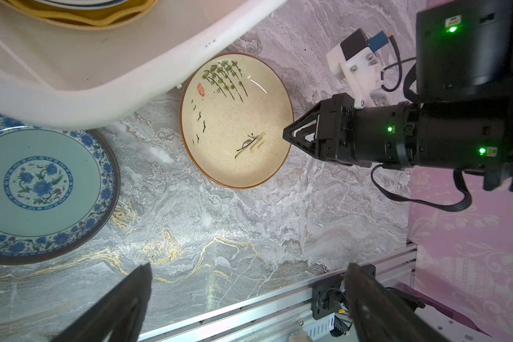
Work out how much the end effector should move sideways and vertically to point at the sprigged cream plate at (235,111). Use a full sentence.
Relative to where the gripper currently aims, the sprigged cream plate at (235,111) lies 1.5 centimeters left and 1.4 centimeters up.
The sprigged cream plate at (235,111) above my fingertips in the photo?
Yes.
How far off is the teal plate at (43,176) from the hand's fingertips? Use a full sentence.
Measured at the fingertips, my distance to the teal plate at (43,176) is 25.2 centimeters.
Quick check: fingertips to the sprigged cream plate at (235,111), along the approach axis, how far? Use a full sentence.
Looking down the gripper's axis, the fingertips are behind the sprigged cream plate at (235,111) by 24.4 centimeters.
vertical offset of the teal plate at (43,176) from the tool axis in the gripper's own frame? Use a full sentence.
The up/down move of the end effector in its own frame that lines it up with the teal plate at (43,176) is 2.3 centimeters down.
